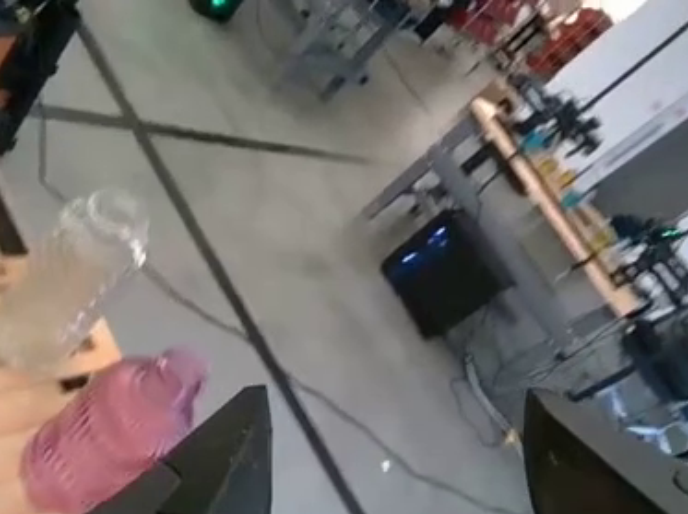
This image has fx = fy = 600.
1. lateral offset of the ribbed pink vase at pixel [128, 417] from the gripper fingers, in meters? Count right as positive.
-0.124
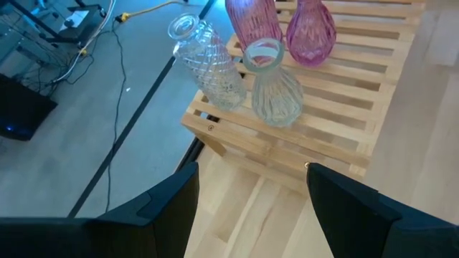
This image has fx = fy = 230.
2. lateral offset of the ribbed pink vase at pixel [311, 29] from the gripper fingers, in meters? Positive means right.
+0.082
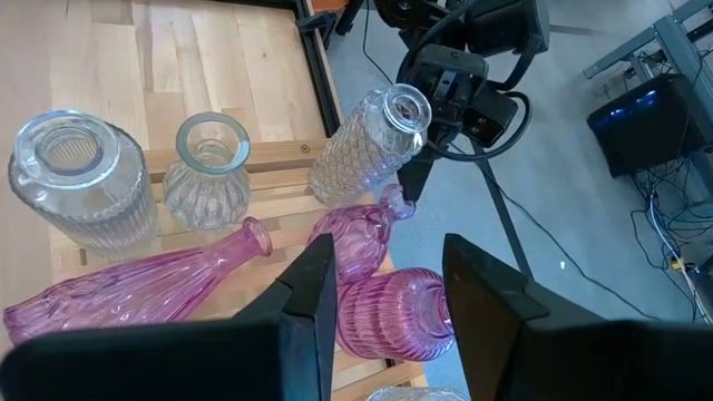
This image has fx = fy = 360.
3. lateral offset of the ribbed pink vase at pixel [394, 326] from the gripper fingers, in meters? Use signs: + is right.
+0.014
